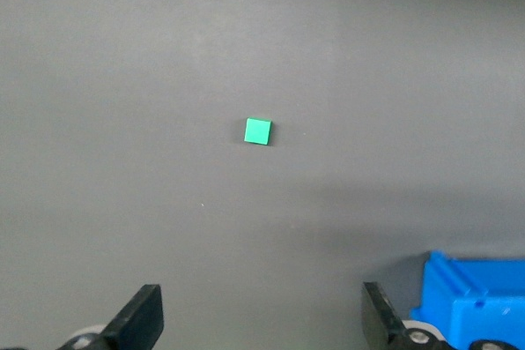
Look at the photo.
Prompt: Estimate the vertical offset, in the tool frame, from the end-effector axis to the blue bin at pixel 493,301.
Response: For the arm to point straight at the blue bin at pixel 493,301, its up/down shift in the gripper's frame is 130 mm down.

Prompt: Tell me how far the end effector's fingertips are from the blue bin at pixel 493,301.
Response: The blue bin at pixel 493,301 lies roughly 424 mm from the fingertips.

